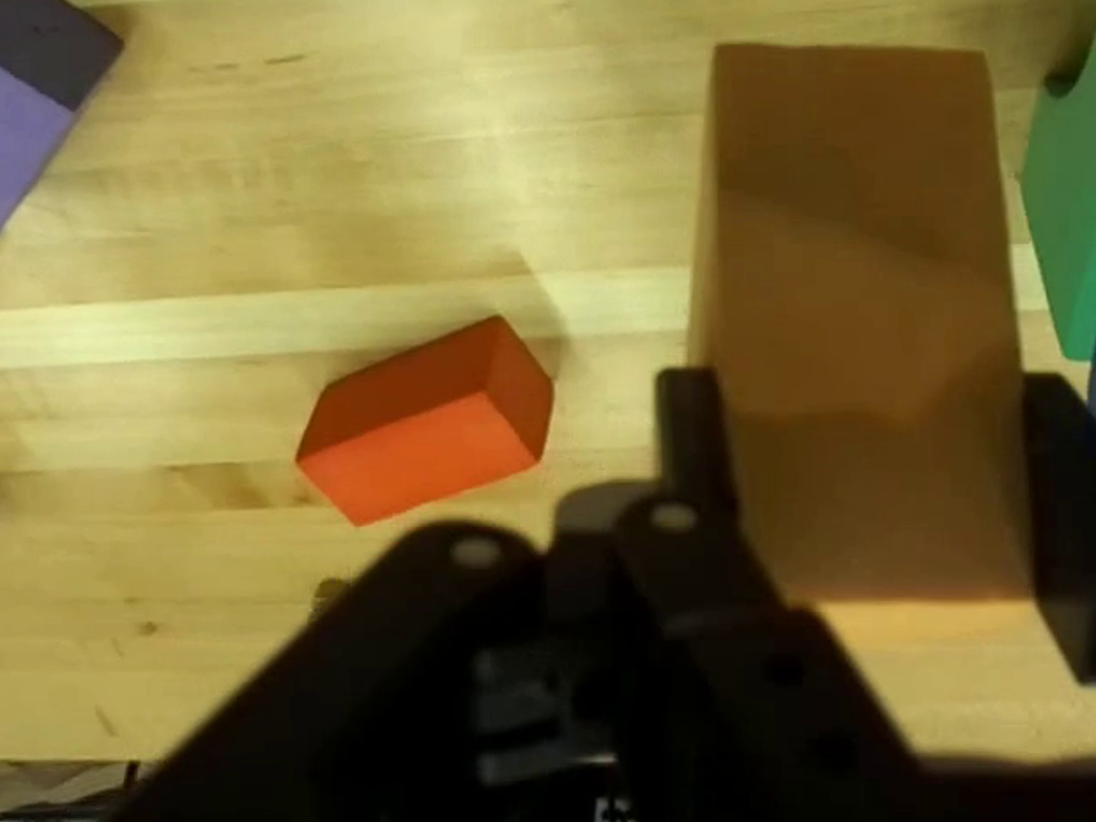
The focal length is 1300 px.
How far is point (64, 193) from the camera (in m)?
0.41
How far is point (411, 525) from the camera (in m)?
0.49
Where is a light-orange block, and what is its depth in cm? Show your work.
Position in the image: (425, 426)
Opposite edges: (305, 474), (547, 378)
Size in the image = sqrt((547 - 305)^2 + (474 - 378)^2) = 260 px
Actual size: about 8.4 cm
Distance = focal length * actual size / size in the image = 1300 * 8.4 / 260 = 42.0 cm
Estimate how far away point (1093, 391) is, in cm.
30.5
